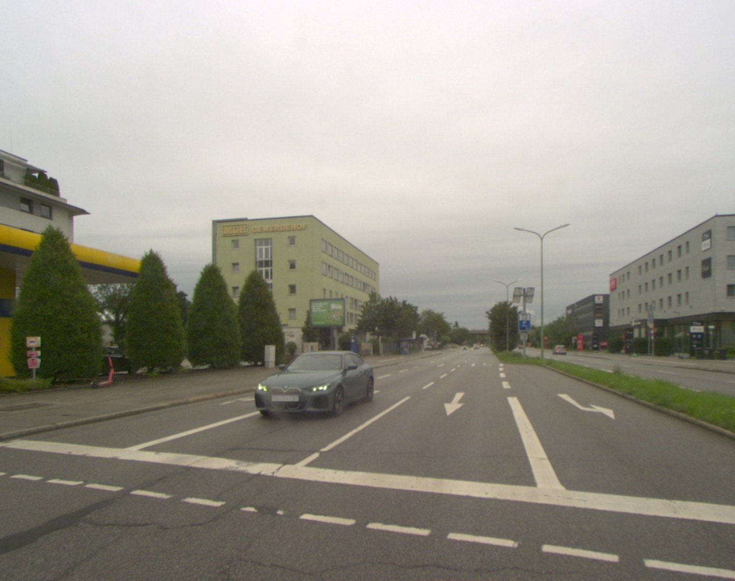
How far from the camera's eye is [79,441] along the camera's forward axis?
28.6ft

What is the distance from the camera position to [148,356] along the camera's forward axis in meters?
20.2

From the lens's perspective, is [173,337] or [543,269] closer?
[173,337]

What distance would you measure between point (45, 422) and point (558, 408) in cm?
1204

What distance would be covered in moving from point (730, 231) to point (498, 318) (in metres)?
31.6

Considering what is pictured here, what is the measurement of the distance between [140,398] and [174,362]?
6.44 metres

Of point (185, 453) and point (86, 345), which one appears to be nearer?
point (185, 453)

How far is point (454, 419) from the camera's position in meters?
10.2

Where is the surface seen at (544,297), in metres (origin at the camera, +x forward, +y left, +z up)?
(35.48, -13.63, -0.64)

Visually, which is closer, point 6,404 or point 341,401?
point 341,401

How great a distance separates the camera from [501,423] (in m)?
9.35

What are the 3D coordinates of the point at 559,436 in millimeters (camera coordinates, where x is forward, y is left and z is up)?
(7986, -3445, -2613)

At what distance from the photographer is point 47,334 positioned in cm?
1550

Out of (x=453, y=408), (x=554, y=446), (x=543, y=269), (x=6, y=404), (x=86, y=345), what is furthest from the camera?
(x=543, y=269)

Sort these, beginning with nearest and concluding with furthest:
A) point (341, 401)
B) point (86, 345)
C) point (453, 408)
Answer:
1. point (341, 401)
2. point (453, 408)
3. point (86, 345)

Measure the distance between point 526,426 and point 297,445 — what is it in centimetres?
448

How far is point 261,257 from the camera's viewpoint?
6748cm

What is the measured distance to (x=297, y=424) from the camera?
9792mm

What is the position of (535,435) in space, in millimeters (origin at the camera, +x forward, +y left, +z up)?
(8187, -3088, -2655)

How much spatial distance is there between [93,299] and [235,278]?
52.0m

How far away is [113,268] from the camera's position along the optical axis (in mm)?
21703

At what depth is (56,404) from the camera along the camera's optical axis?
12.8 meters

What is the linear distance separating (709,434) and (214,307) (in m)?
22.8
